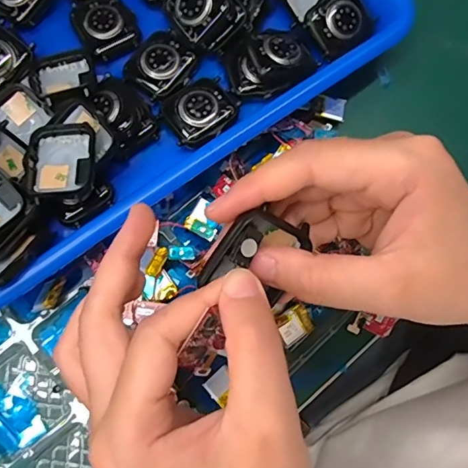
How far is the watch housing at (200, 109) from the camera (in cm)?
28.0
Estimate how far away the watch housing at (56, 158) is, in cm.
25.1
